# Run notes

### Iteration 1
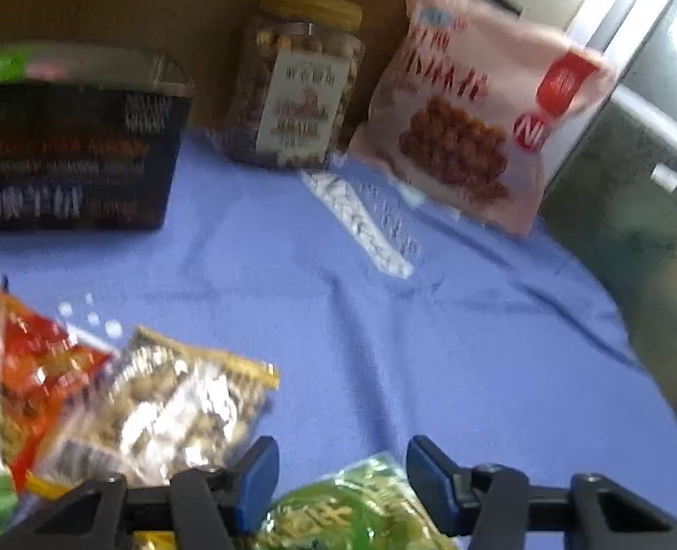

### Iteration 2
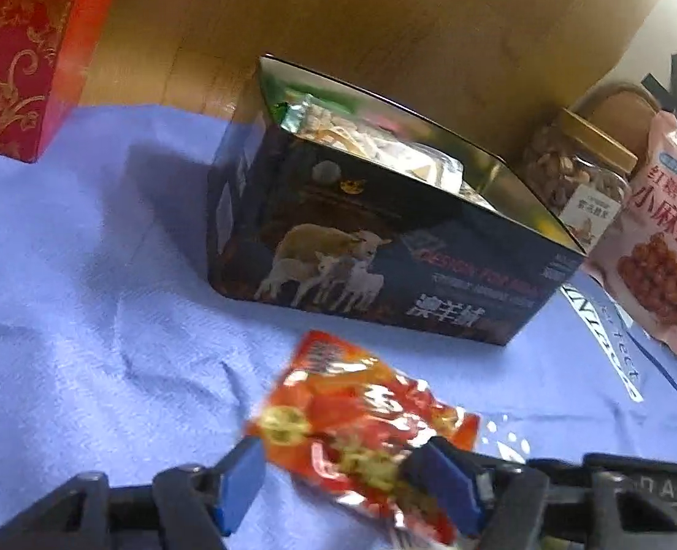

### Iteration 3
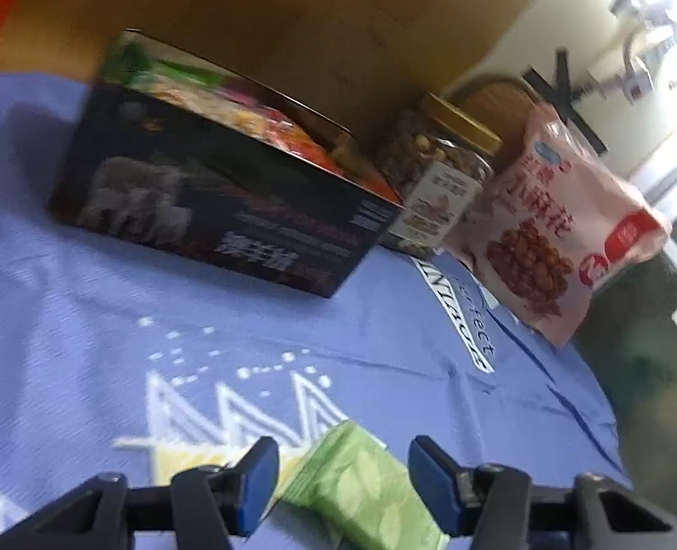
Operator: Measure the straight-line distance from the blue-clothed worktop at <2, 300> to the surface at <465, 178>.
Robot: Around 40.1 cm.
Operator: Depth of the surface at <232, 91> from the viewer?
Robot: Around 32.0 cm.
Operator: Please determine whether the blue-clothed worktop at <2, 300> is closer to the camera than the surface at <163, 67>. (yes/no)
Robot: Yes.
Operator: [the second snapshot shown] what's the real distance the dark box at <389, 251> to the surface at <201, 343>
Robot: Around 9.5 cm.
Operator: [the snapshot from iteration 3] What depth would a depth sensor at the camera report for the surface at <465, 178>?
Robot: Around 43.7 cm.
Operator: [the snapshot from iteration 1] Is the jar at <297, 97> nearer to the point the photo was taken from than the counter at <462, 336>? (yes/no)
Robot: No.
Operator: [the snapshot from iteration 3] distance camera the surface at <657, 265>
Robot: Around 61.6 cm.
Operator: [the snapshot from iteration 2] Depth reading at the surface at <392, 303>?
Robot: Around 23.8 cm.
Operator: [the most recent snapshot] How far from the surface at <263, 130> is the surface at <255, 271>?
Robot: Around 9.4 cm.
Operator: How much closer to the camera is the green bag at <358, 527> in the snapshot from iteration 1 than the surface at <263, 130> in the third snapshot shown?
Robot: 15.8 cm.
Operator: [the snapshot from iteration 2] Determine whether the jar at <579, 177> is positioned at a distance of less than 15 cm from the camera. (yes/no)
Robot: No.
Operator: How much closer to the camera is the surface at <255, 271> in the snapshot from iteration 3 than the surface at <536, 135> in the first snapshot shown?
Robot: 13.0 cm.
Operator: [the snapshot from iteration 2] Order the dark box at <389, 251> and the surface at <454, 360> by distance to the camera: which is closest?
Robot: The dark box at <389, 251>.
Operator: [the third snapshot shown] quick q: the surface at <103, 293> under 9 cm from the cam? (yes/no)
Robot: No.
